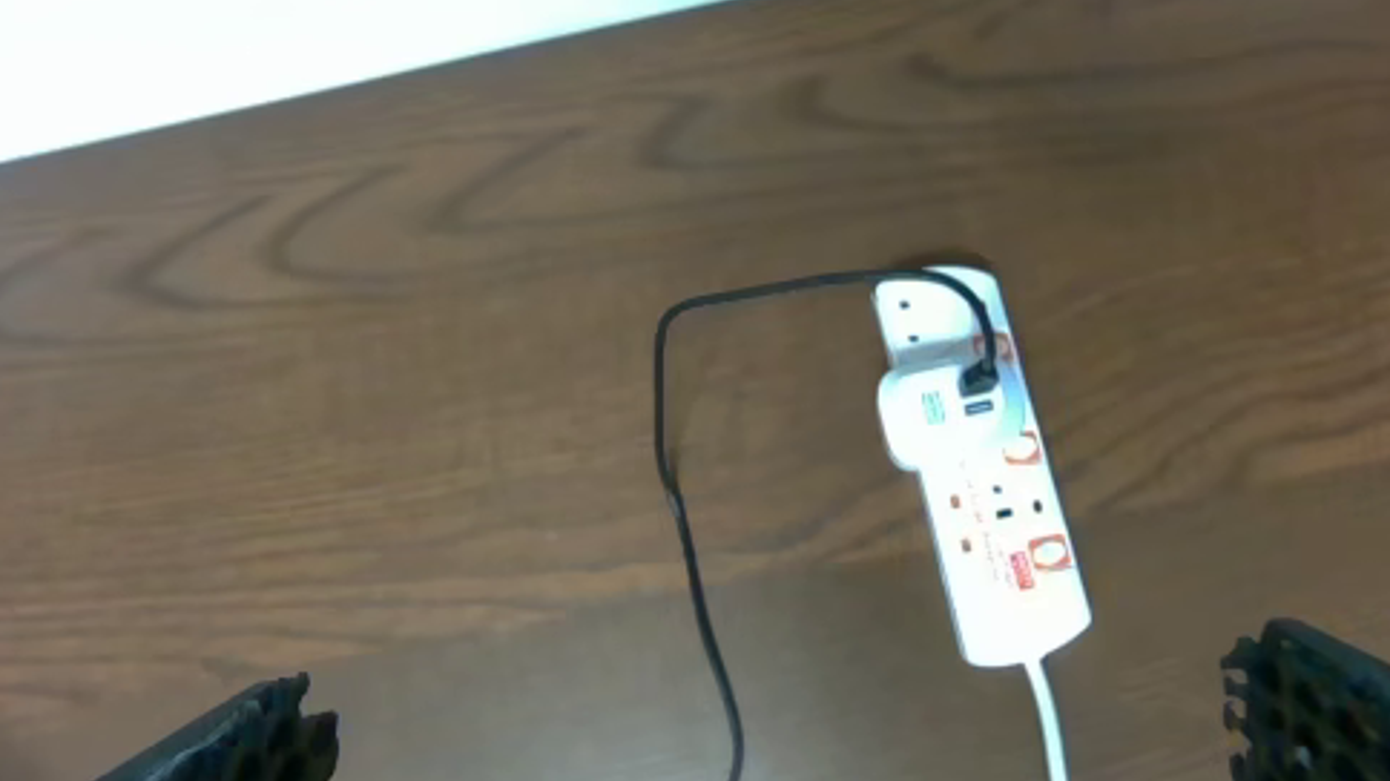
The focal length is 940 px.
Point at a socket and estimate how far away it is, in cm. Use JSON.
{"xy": [989, 480], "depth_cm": 47.0}
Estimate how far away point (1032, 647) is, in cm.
45.0
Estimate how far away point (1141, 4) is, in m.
0.554
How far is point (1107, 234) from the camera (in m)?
0.523
